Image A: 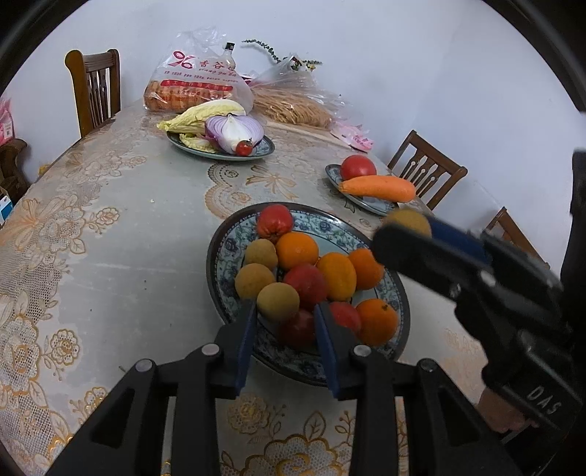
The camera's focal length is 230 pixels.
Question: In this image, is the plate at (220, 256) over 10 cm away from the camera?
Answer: yes

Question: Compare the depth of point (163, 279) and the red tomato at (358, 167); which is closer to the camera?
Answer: point (163, 279)

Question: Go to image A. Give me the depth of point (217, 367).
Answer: roughly 7.1 cm

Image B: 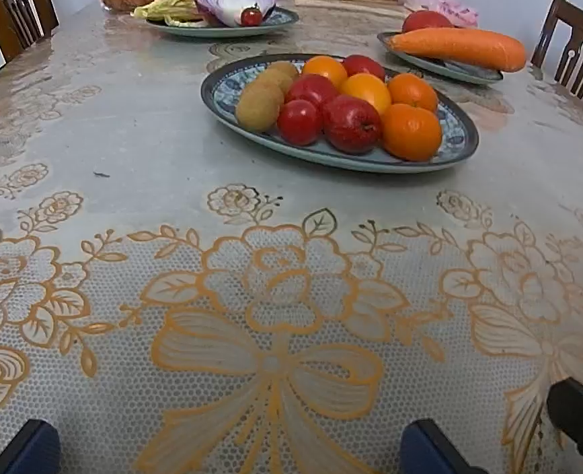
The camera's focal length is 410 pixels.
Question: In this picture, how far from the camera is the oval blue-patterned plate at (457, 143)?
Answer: roughly 23.6 cm

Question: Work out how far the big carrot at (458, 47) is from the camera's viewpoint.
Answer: roughly 36.8 cm

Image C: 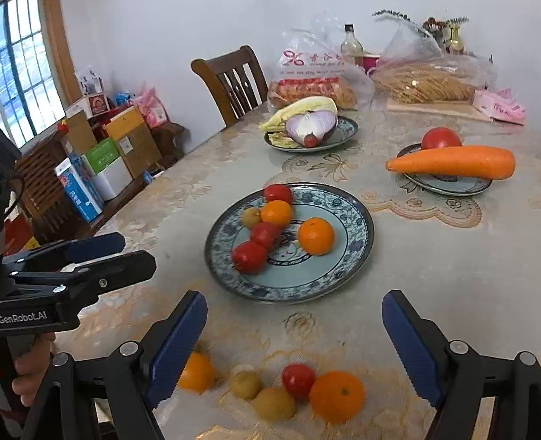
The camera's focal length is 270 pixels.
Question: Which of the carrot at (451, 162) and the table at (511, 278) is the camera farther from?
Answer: the carrot

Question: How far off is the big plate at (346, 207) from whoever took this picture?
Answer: roughly 28.9 cm

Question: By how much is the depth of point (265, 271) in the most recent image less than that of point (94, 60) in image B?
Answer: 9.8 cm

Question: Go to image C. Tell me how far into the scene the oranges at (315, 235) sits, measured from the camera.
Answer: roughly 23.9 cm

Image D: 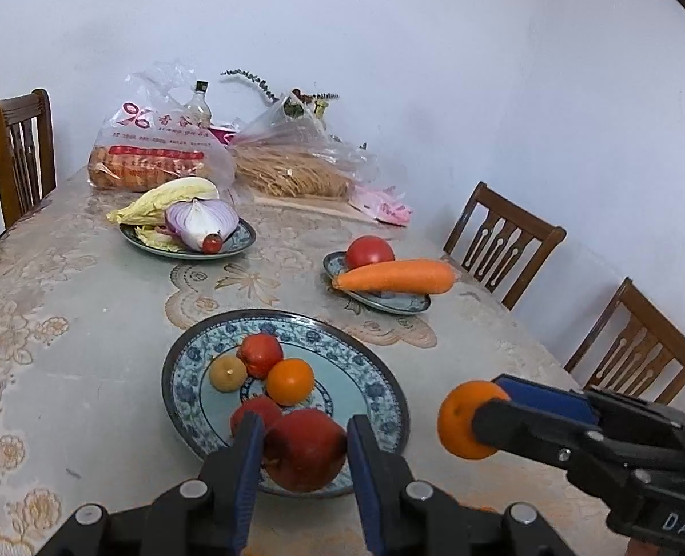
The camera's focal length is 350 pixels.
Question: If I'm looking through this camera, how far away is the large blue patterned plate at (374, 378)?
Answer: roughly 27.3 cm

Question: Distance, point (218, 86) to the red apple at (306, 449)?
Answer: roughly 120.3 cm

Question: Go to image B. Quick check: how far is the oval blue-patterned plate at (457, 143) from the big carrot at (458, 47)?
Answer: roughly 20.5 cm

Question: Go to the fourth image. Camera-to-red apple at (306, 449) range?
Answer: roughly 10.7 cm

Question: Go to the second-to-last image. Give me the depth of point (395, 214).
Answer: roughly 28.3 cm

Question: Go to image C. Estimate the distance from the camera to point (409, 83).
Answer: roughly 53.6 cm

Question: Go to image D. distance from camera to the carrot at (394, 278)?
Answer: roughly 40.2 cm

